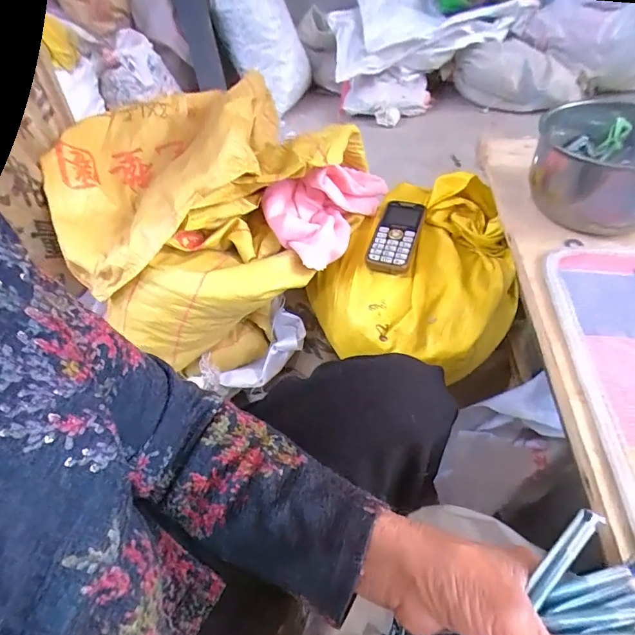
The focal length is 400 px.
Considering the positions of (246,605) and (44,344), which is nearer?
(44,344)

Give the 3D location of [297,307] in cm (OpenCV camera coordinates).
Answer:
(-3.0, -1.5, 62.0)

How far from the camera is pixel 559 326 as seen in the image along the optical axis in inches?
14.73

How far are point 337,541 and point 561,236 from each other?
0.406 meters

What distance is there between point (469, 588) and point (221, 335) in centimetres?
44.5

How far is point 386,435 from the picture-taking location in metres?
0.353

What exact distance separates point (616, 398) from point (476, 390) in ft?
1.172

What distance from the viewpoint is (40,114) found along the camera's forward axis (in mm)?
558

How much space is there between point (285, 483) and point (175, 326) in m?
0.307

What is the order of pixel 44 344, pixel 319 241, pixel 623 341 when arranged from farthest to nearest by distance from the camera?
pixel 319 241, pixel 623 341, pixel 44 344

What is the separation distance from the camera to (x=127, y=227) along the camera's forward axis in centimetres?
53.9

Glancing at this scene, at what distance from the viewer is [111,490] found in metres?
0.221

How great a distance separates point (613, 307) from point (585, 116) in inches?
12.52

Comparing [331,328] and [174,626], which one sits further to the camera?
[331,328]

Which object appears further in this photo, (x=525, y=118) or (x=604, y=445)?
(x=525, y=118)

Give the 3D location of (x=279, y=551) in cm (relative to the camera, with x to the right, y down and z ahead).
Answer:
(-2.7, 16.7, 28.8)

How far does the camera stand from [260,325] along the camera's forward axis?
617mm

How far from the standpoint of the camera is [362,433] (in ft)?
1.167

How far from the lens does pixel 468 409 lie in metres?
0.561

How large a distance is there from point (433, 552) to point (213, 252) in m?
0.431

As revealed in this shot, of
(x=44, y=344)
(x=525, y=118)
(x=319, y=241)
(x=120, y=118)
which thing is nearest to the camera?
(x=44, y=344)

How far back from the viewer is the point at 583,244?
444mm

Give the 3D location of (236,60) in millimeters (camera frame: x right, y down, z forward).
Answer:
(-305, -971, 1523)
